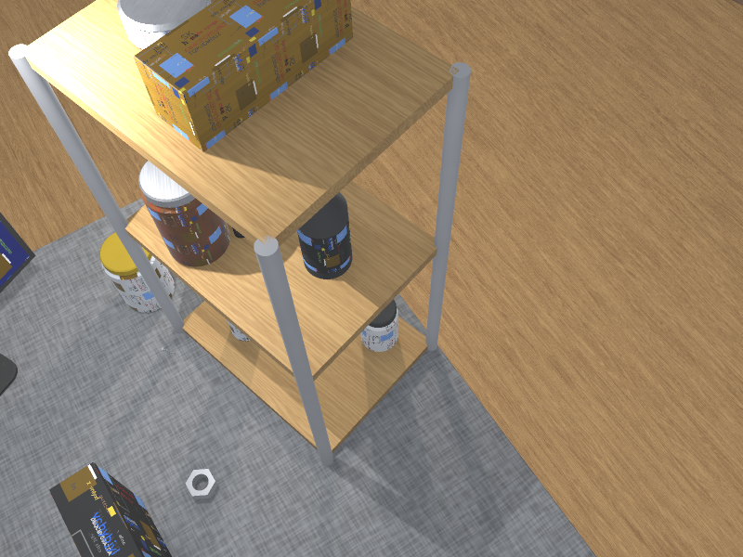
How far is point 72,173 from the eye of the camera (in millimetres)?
2535

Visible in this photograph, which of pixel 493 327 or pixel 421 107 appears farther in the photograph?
pixel 493 327

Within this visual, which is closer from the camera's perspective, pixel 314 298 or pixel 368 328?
pixel 314 298

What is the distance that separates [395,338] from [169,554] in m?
0.46

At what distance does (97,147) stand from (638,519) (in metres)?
2.10

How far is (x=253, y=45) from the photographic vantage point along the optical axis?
59.8cm

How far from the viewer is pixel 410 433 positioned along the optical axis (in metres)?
1.13

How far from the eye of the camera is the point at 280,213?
0.60 m

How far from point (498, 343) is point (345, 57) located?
1.59 m

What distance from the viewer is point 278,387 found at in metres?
1.16

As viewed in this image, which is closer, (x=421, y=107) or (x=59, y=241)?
(x=421, y=107)

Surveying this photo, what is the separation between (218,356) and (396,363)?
287 millimetres

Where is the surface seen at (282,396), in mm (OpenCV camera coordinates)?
(-139, 186, 1150)

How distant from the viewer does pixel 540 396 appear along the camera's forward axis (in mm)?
2090

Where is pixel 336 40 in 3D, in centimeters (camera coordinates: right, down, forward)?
(-3.2, -22.1, 68.0)

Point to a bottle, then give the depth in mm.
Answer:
(327,240), 834 mm

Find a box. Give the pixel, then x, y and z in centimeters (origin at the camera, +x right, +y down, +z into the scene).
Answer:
(238, 60), at (-10.8, -17.7, 59.6)

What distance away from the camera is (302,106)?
65.7cm

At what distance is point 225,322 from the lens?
121.7cm
